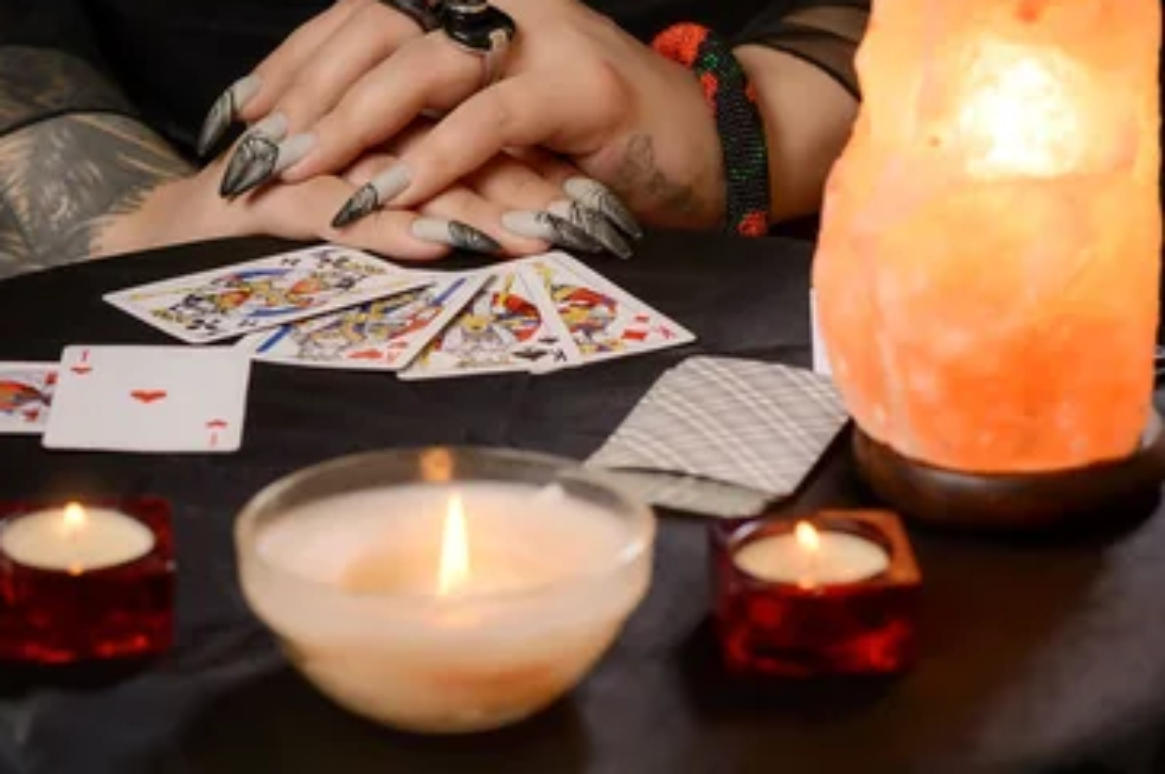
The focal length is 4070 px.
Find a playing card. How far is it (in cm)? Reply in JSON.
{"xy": [264, 292], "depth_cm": 120.4}
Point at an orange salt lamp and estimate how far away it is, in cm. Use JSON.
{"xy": [1006, 199], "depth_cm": 100.8}
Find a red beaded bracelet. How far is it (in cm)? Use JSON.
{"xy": [728, 119], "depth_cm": 134.1}
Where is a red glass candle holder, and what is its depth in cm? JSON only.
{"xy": [814, 596], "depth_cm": 93.8}
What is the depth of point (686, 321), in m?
1.17
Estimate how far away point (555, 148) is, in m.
1.30
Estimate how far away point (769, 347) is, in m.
1.15
